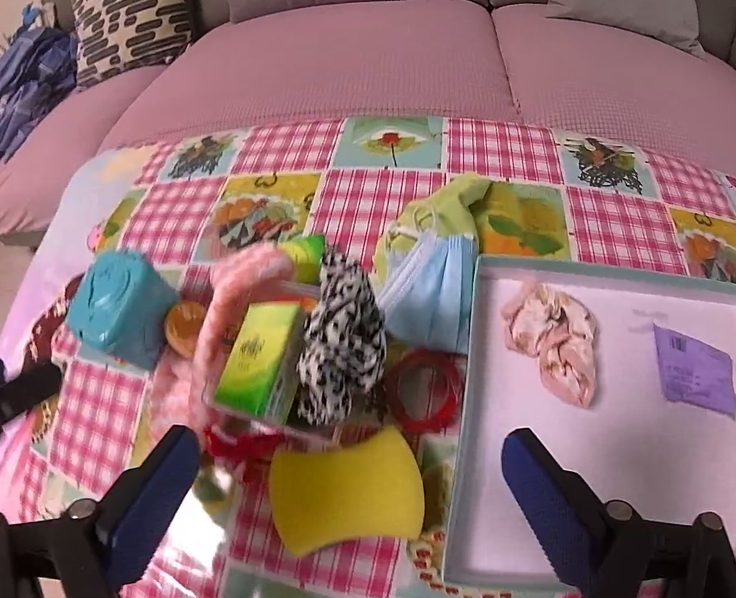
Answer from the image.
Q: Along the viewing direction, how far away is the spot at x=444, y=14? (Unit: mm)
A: 607
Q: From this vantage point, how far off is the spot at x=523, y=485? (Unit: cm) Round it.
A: 10
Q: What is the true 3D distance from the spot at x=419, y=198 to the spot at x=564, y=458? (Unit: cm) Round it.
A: 26
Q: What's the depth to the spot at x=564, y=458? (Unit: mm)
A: 223
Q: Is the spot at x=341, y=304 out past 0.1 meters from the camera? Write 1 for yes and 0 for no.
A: 1
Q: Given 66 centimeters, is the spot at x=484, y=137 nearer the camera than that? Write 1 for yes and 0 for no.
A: 1
